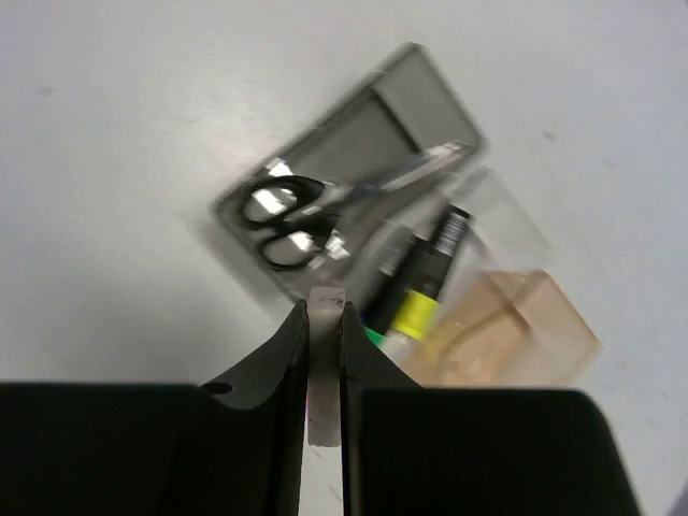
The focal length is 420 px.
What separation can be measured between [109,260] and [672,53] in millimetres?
523

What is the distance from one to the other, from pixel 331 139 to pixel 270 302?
0.412 ft

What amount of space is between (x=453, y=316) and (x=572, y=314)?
0.285 ft

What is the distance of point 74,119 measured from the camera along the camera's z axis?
0.838 feet

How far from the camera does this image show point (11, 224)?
0.248 m

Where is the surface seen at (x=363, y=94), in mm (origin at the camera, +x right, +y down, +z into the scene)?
(14, -126, 310)

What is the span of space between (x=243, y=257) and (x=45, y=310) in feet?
0.407

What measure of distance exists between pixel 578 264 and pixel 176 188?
13.57 inches

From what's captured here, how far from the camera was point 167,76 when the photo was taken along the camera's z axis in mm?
270

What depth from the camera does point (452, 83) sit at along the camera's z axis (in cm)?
33.2

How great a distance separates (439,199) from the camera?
1.098 feet

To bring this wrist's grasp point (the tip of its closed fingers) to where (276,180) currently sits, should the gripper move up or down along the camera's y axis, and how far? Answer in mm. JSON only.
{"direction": "up", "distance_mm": 74}

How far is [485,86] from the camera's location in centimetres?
34.1

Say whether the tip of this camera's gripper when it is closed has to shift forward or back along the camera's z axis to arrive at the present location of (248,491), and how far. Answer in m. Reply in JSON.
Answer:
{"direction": "back", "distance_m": 0.091}

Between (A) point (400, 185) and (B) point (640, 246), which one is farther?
(B) point (640, 246)

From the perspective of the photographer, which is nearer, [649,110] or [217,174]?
[217,174]

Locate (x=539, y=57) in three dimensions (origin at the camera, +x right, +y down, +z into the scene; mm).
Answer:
(166, -176, 355)

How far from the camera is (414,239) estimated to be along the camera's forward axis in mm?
307

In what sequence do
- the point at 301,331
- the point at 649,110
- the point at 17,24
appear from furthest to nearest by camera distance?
the point at 649,110 → the point at 17,24 → the point at 301,331

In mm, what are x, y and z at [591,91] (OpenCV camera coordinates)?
(222, -155, 374)

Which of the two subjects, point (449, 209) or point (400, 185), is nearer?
point (400, 185)

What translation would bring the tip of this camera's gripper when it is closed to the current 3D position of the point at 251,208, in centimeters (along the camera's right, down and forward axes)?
(-5.7, -5.5, 13.9)

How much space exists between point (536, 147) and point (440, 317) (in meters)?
0.170

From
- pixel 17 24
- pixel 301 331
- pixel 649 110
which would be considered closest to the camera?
pixel 301 331

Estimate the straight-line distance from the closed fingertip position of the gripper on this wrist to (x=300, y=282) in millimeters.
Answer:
156

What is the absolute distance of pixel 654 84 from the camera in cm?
39.6

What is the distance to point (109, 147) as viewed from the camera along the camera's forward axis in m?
0.262
